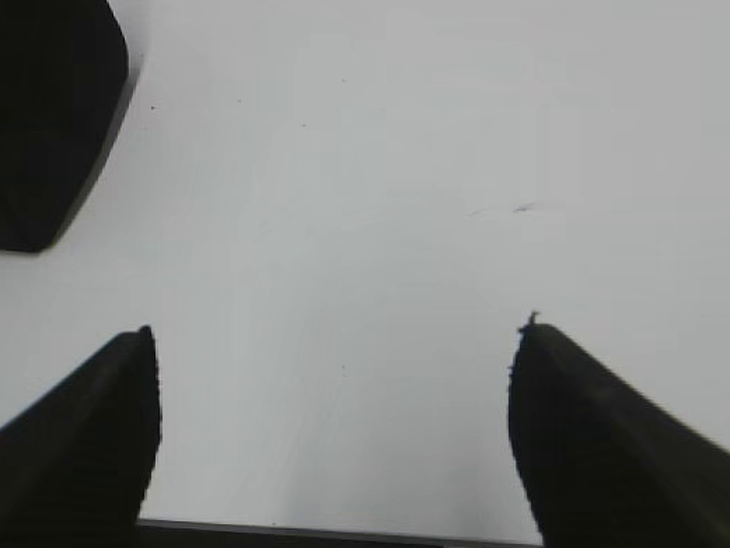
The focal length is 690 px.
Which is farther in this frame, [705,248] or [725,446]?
[705,248]

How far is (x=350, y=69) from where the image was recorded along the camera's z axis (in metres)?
0.445

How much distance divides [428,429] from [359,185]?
0.146m

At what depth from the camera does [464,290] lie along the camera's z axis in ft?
1.179

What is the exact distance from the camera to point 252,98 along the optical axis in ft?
1.413

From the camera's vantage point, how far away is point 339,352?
13.42 inches

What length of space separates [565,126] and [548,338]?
1.103ft

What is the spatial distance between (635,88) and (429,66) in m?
0.130

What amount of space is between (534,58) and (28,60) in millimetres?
304

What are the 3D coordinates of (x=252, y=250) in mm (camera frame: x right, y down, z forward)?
(-61, -13, 371)

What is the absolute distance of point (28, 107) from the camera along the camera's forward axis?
13.00 inches

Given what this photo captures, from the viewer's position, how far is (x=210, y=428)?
321 mm

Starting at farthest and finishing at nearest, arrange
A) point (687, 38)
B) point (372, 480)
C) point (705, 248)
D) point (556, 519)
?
point (687, 38) > point (705, 248) > point (372, 480) > point (556, 519)

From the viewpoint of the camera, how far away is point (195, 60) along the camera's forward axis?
1.469 ft

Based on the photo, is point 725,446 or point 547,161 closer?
point 725,446

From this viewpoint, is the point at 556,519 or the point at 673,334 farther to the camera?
the point at 673,334

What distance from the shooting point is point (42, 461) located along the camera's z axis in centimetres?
7.9

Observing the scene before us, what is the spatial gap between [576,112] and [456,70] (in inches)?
3.18

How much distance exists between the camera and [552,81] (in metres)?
0.441

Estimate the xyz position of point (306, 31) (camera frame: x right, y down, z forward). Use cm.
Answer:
(-4.0, -16.6, 46.4)

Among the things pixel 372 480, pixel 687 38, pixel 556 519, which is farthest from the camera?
pixel 687 38

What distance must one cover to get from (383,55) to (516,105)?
9.5 centimetres

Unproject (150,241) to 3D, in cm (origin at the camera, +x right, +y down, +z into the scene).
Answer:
(-11.7, -1.8, 37.3)
